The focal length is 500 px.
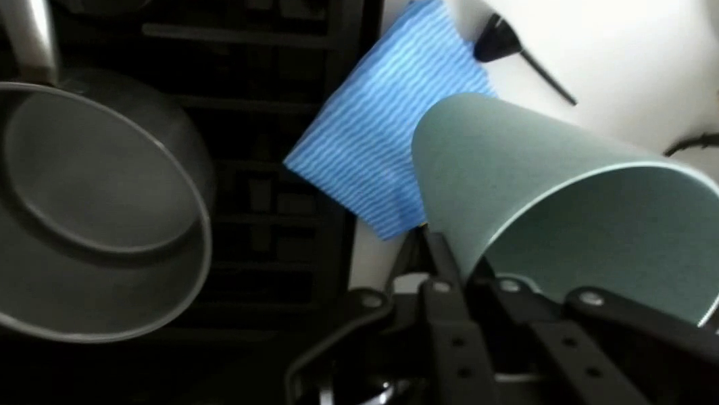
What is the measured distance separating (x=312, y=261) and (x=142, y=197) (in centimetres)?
15.6

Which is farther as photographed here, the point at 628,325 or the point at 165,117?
the point at 165,117

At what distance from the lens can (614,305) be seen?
0.117m

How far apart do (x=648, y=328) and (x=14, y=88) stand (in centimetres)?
30.8

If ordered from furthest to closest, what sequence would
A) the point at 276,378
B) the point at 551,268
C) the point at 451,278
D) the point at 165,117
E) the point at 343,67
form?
the point at 343,67
the point at 165,117
the point at 551,268
the point at 451,278
the point at 276,378

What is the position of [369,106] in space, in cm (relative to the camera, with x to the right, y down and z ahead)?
(0.8, -7.0, 36.5)

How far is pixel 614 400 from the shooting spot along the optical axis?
0.261 ft

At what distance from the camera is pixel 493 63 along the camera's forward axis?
407 millimetres

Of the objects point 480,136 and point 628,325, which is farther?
point 480,136

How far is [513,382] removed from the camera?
96mm

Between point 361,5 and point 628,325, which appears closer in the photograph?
point 628,325

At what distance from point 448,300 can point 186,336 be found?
442 millimetres

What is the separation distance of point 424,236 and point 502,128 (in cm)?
5.2

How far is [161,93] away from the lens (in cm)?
35.4

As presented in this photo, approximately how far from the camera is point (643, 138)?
0.447 m

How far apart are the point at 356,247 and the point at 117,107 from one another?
10.58 inches

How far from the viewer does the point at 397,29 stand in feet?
1.139

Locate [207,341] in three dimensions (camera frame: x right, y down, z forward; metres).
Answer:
(-0.156, 0.142, 0.506)

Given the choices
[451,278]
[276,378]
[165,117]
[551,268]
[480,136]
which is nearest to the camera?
[276,378]

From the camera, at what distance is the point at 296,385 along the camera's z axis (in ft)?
0.308

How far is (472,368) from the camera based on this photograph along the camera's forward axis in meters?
0.090

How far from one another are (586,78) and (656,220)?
0.900 ft

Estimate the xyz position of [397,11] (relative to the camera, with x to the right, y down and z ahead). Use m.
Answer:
(0.029, -0.146, 0.383)
